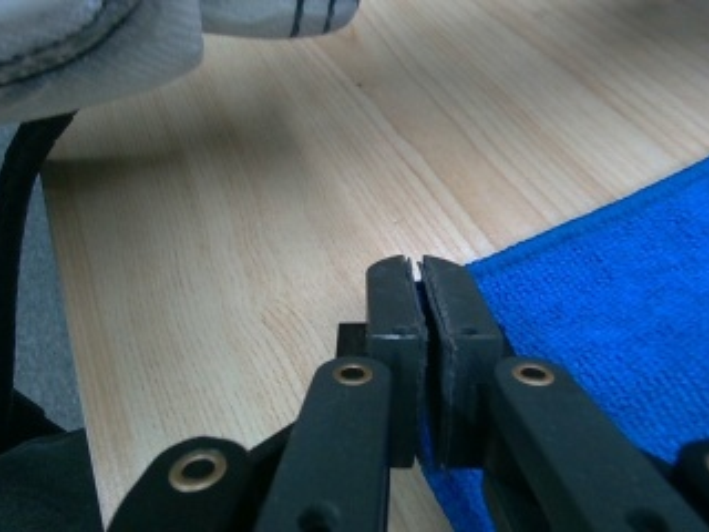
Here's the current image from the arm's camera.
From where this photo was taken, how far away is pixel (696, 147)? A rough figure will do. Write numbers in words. fifteen centimetres
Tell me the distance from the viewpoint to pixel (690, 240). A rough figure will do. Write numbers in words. thirteen centimetres
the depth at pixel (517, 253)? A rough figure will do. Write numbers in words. fourteen centimetres
